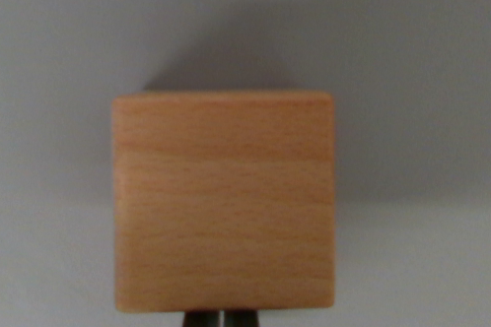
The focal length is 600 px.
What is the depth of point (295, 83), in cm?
15.7
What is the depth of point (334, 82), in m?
0.157
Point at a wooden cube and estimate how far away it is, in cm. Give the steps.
Pixel: (224, 200)
Opposite edges: (114, 203), (333, 198)
Apparent size = √((333 − 114)² + (203 − 198)²) = 219 px
True size ≈ 4.3 cm
Depth = focal length × true size ÷ apparent size = 600 × 4.3 ÷ 219 = 11.8 cm
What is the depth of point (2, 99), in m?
0.155
